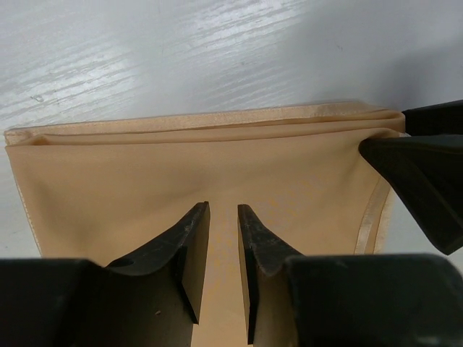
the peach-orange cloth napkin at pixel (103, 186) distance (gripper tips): 2.9 inches
